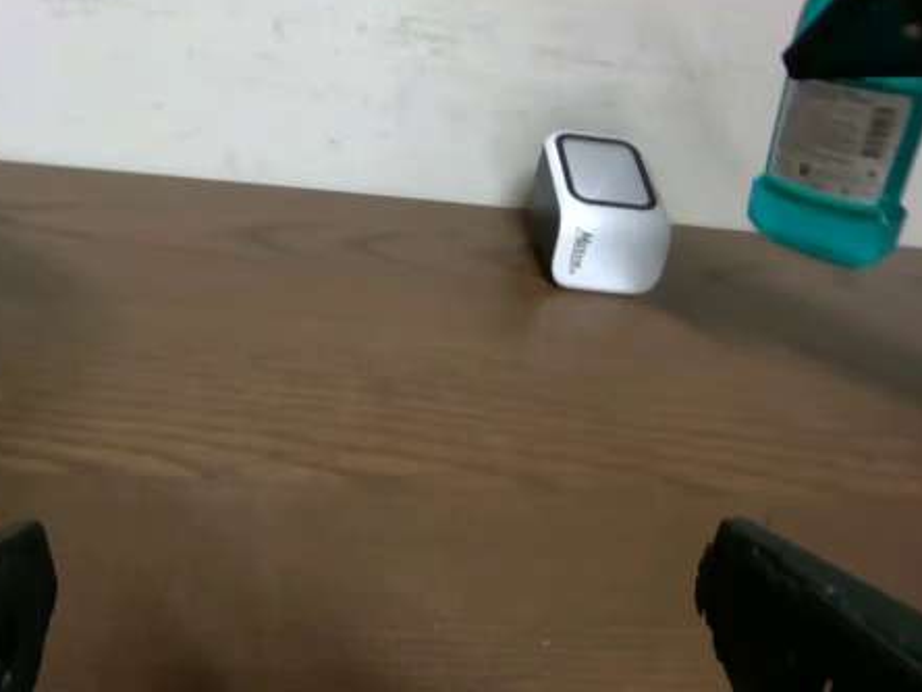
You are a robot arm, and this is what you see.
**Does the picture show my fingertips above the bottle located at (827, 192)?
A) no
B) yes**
A) no

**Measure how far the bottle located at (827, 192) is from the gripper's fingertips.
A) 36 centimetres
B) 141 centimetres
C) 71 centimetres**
A) 36 centimetres

